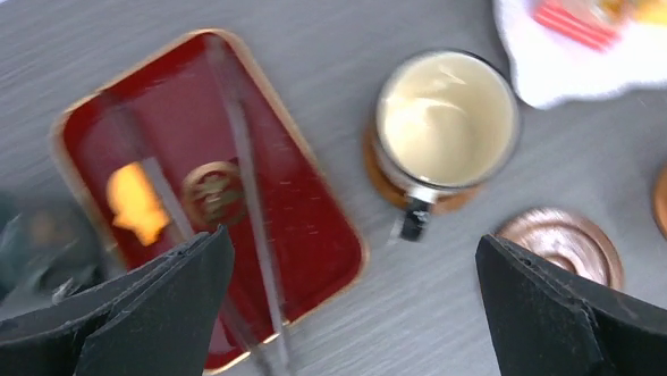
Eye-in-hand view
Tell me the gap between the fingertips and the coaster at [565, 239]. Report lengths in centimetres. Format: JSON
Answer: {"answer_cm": 26.0}
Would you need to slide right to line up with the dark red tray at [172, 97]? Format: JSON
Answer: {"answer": false}
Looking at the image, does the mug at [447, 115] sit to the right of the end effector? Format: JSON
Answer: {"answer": true}
